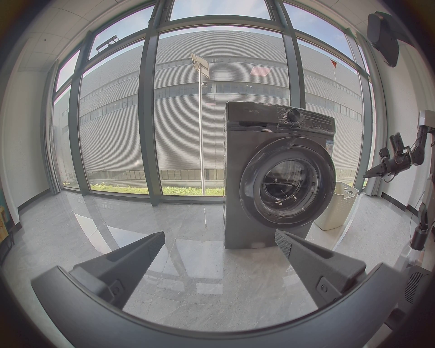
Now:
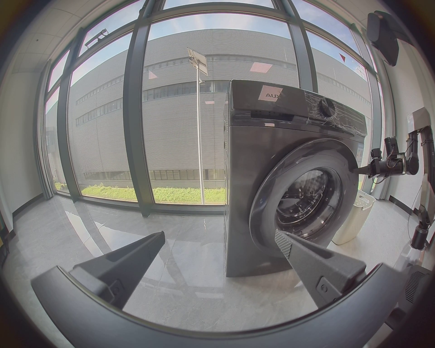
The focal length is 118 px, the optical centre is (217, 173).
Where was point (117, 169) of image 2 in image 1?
[129, 164]
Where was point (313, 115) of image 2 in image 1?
[282, 121]
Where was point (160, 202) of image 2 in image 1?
[168, 194]
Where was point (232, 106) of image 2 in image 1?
[228, 119]
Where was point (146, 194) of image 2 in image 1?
[156, 186]
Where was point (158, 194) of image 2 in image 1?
[166, 186]
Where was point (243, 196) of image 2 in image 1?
[235, 175]
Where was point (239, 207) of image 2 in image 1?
[233, 183]
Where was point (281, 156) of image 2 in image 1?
[260, 149]
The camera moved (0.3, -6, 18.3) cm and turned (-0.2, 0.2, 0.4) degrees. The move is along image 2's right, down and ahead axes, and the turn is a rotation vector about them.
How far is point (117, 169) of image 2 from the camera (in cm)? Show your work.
In image 1: (129, 164)
Lens distortion: too large to triangulate
Depth ≈ 100.2 cm
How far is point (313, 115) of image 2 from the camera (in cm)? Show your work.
In image 1: (282, 121)
Lens distortion: too large to triangulate
Depth ≈ 24.7 cm
